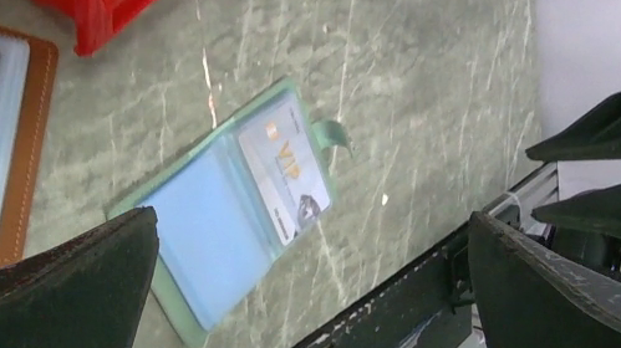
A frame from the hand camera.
- Along the approach direction, how far must the gripper still advance to reach the card holder seen at (239,198)?
- approx. 11.0 centimetres
- How far left/right must the TCP travel to sit in line with the pale credit card?
- left by 3.4 centimetres
- Lateral shift needed to align the end effector with the card holder seen at (239,198)?
- left by 5.2 centimetres
- Report the distance the pale credit card lies ahead of the fingertips along the gripper's heading.
- approx. 15.2 centimetres
